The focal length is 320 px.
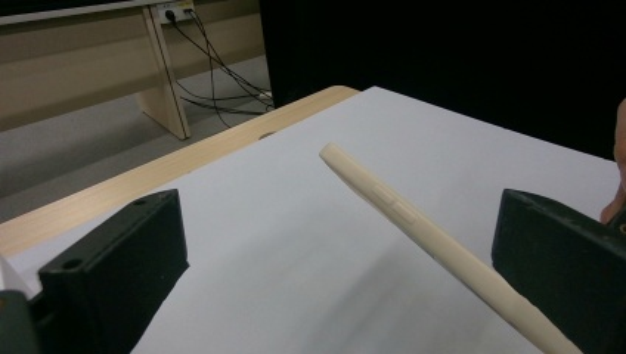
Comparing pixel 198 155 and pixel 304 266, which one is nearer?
pixel 304 266

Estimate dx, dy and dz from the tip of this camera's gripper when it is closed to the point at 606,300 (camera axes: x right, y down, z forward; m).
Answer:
(0.047, 0.016, -0.053)

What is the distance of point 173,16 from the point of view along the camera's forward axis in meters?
1.407

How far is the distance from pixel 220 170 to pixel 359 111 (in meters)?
0.251

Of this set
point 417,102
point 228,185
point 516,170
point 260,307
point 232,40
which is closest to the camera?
point 260,307

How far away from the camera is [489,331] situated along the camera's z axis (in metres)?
0.238

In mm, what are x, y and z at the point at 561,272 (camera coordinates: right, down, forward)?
(55, 21, 70)

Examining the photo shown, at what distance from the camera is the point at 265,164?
0.476 meters

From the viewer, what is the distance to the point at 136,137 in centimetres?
173.4

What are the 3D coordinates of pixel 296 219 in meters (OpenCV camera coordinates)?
(-0.019, 0.048, 0.373)

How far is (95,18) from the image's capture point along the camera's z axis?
1226 millimetres

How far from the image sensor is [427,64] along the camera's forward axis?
1.039 meters

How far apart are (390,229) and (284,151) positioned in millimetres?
225

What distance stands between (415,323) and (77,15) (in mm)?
1537

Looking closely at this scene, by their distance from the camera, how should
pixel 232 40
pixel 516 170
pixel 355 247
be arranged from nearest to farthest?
pixel 355 247 → pixel 516 170 → pixel 232 40

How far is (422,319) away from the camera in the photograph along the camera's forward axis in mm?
255

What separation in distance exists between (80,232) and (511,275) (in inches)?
17.50

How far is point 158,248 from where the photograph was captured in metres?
0.076

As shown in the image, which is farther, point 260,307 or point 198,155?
point 198,155

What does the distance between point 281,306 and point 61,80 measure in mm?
1423

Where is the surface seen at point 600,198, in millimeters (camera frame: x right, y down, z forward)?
(282, 20, 311)

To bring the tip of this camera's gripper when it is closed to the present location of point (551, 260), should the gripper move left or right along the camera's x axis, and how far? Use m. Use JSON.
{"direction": "right", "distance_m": 0.045}

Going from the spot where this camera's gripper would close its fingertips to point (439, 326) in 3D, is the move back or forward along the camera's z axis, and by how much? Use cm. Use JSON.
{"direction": "forward", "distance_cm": 13.5}

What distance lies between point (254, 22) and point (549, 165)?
1611 millimetres

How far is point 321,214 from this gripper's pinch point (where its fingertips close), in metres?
0.261

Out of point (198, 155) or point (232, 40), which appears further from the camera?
point (232, 40)

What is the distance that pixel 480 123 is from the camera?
1.475 feet
